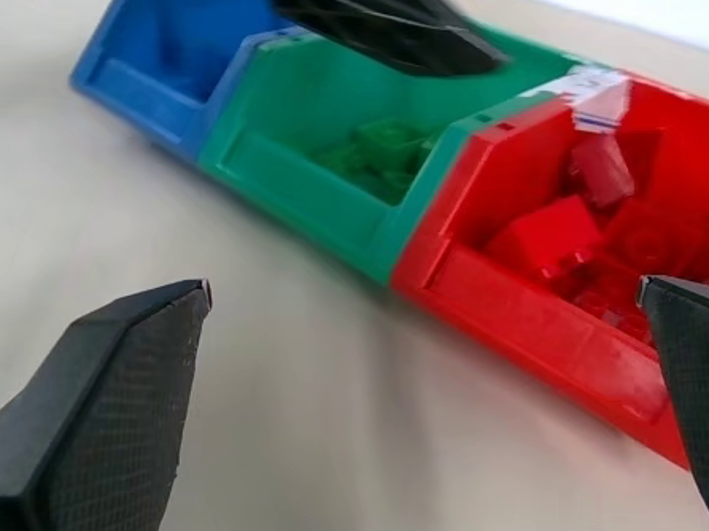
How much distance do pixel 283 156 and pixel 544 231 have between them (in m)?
0.119

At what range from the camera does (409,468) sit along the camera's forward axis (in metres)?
0.205

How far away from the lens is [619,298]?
234 millimetres

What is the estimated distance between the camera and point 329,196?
261 mm

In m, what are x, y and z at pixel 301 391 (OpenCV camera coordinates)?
(-0.019, 0.045, 0.228)

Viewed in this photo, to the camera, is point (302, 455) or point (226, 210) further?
point (226, 210)

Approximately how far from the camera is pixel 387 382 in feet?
0.765

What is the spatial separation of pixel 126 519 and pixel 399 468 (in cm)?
14.4

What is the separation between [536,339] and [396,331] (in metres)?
0.060

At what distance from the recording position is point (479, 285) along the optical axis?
0.752 feet

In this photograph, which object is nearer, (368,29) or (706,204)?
(368,29)

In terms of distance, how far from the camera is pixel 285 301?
266 millimetres

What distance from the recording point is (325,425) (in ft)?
0.713

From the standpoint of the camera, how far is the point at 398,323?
259 mm

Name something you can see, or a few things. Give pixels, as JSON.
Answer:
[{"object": "blue bin", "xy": [159, 65]}]

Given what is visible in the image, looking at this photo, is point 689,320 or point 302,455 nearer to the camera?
point 689,320

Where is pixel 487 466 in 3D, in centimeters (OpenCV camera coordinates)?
(4.4, 6.6, 20.6)
